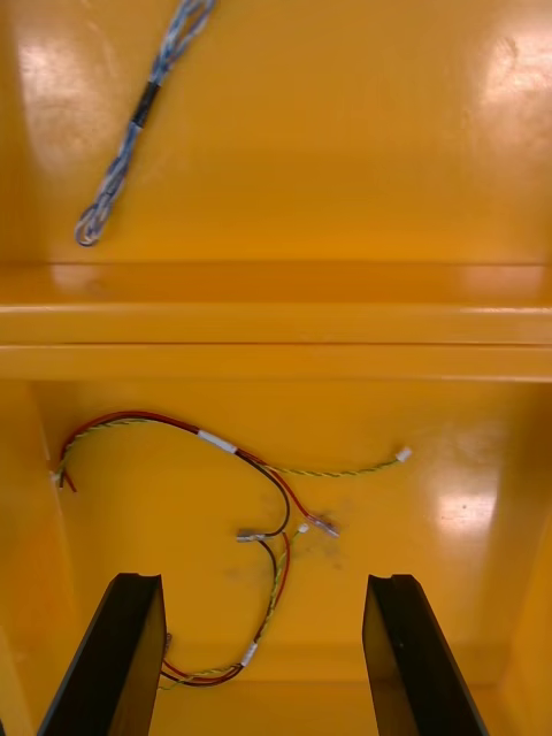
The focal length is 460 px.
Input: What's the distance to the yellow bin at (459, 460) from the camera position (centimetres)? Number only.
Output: 26.1
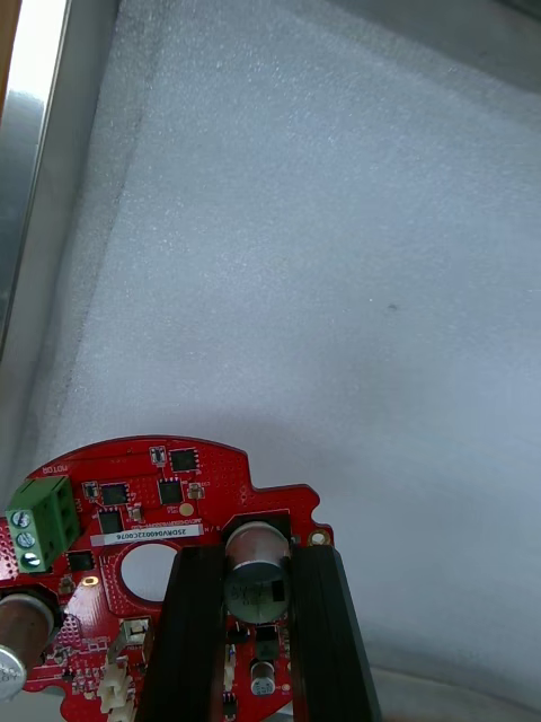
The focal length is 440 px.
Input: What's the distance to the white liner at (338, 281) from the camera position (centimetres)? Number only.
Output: 14.9
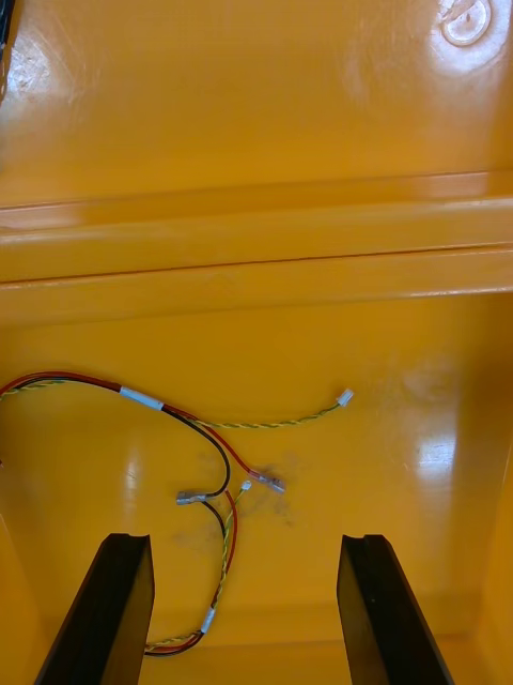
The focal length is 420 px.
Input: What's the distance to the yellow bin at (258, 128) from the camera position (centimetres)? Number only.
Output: 17.4
